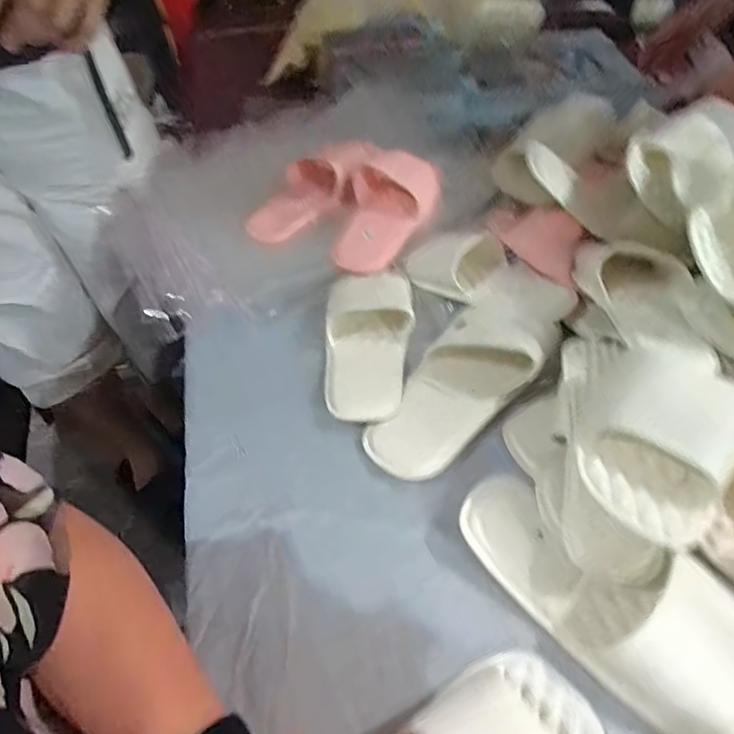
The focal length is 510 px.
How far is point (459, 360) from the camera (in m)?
0.510
